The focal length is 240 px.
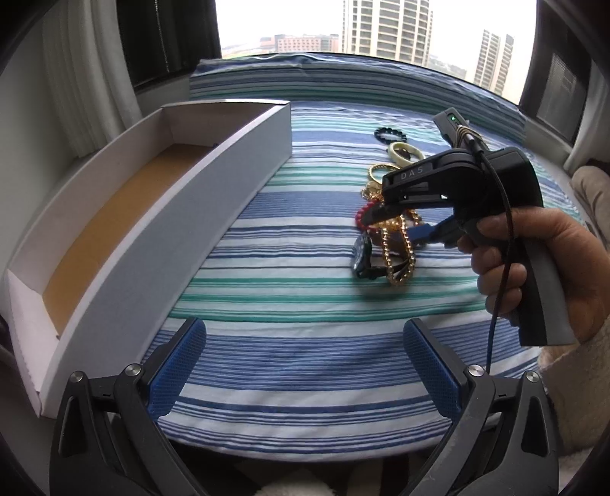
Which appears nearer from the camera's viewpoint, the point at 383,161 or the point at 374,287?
the point at 374,287

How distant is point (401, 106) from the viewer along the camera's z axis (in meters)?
0.544

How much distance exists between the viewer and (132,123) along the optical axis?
21.18 inches

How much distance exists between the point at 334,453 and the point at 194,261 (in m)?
0.233

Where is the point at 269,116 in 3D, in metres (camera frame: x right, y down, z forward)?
(-0.043, -0.178, 0.268)

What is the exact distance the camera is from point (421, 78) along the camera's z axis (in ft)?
1.566

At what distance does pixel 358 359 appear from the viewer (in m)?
0.190

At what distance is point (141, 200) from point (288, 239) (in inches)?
10.60

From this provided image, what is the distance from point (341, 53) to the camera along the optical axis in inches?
21.37

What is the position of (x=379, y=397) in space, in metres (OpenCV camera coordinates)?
(0.067, 0.125, 0.170)

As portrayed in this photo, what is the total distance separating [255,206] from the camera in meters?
0.306

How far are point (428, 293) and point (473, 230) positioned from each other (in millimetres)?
102

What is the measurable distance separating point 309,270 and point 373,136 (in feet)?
1.121

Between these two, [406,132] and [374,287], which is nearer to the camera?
[374,287]

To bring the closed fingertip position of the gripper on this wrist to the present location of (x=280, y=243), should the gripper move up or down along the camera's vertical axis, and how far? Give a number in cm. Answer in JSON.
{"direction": "up", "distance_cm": 4.6}

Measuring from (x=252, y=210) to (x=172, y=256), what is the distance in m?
0.130

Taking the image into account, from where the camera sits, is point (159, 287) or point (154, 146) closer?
point (159, 287)

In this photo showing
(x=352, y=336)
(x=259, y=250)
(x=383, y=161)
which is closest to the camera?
(x=352, y=336)

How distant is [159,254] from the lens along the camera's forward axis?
0.185 m

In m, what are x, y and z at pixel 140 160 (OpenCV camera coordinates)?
(-0.333, -0.190, 0.374)

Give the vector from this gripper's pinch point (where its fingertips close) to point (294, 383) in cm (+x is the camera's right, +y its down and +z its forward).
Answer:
(-0.6, 7.5, 4.9)

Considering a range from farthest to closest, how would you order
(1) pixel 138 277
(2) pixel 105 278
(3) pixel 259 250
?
(3) pixel 259 250, (1) pixel 138 277, (2) pixel 105 278

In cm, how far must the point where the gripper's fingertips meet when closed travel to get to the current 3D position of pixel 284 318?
9.2

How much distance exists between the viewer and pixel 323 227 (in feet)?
0.917

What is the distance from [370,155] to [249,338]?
1.142 feet

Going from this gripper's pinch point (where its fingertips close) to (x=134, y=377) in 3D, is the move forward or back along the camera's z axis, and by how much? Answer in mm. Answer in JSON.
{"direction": "back", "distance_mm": 70}

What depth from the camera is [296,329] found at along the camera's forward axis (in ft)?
0.689
